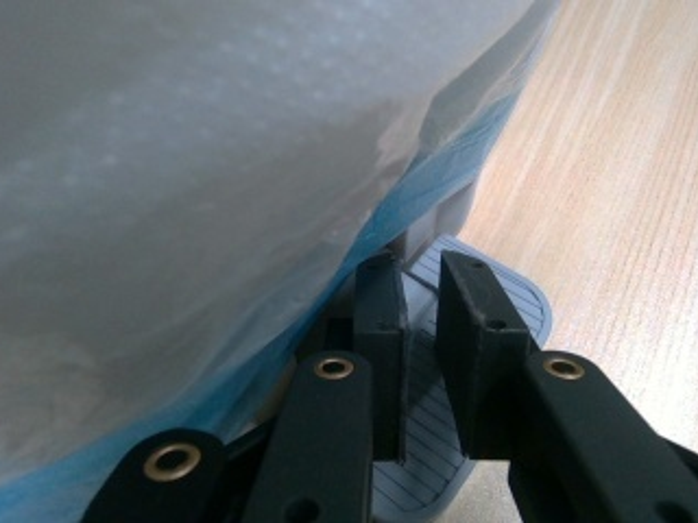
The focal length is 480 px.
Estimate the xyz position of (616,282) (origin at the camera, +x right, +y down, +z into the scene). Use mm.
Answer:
(76, 6, 129)

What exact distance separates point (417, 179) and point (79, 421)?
2.91 inches

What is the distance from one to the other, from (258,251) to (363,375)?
0.092 ft

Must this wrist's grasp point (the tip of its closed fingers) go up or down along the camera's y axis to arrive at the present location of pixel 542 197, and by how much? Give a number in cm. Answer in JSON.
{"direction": "up", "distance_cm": 2.9}

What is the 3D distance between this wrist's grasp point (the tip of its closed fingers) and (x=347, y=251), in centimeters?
2.7

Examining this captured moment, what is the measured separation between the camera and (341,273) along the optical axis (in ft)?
0.32

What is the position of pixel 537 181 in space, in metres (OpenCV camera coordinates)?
(0.063, -0.027, 0.155)

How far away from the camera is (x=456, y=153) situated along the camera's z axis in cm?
10.2

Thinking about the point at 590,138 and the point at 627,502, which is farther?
the point at 590,138

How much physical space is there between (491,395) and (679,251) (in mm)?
100

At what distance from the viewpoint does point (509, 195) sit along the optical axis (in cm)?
15.2

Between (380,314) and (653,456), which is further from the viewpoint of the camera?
(380,314)

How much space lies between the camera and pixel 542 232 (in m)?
0.14

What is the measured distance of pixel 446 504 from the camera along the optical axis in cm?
9.6

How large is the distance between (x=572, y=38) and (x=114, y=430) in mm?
226

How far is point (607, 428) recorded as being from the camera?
5.3cm

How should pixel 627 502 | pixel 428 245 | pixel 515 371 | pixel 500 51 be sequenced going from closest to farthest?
pixel 627 502 < pixel 515 371 < pixel 500 51 < pixel 428 245

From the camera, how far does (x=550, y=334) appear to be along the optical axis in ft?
0.40

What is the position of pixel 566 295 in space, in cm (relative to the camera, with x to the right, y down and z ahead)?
(6.1, 0.9, 12.8)

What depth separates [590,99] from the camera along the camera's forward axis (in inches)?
7.02

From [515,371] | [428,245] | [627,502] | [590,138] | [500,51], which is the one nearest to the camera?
[627,502]

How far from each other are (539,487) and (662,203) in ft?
0.40

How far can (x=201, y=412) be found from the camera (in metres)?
0.09

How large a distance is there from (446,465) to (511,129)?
0.414 feet

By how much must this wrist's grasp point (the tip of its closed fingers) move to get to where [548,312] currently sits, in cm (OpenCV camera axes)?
(3.7, 0.6, 1.0)

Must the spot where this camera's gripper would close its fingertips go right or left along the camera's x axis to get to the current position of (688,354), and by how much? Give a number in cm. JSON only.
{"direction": "right", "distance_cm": 7.0}

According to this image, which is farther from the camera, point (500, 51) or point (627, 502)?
point (500, 51)
